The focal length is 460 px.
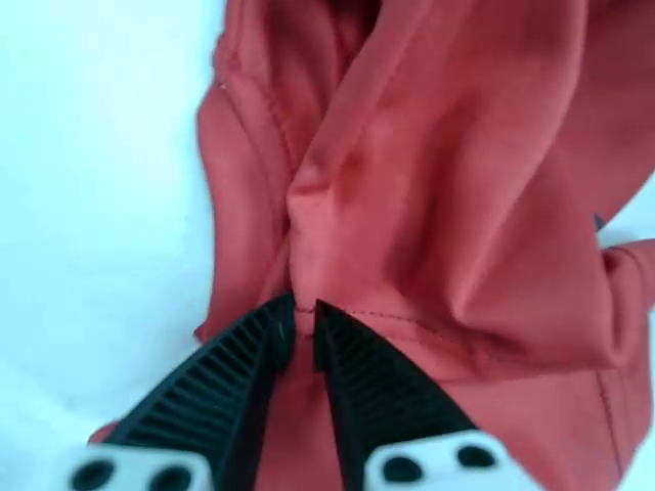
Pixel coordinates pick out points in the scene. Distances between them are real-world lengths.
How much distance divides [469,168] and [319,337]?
6.2 centimetres

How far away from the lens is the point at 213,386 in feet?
0.315

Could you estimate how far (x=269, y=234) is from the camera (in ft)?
0.471

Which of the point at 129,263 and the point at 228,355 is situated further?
the point at 129,263

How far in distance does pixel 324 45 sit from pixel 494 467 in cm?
10.7

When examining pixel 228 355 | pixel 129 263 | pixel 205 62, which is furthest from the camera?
pixel 129 263

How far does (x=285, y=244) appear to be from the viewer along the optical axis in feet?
0.468

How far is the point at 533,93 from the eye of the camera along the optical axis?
124 millimetres

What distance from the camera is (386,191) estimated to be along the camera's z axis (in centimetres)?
14.2

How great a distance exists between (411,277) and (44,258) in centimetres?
11.9

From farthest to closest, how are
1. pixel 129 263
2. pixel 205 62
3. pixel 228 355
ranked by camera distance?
pixel 129 263, pixel 205 62, pixel 228 355

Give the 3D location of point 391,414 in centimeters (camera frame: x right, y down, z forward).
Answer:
(1.2, 3.2, 8.8)

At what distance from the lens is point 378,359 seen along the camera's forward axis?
0.105 metres

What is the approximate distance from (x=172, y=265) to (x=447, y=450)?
10.7 centimetres

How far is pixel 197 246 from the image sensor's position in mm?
148

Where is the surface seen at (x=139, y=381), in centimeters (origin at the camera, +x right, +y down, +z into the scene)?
(-6.8, 4.9, 16.9)

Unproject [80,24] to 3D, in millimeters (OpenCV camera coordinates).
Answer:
(-66, -60, 124)

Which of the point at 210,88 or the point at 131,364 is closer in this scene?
the point at 210,88

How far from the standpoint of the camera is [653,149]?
5.38 inches

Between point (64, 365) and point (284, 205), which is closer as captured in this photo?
point (284, 205)

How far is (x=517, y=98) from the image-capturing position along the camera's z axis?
12.5cm

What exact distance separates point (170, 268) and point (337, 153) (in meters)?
0.067
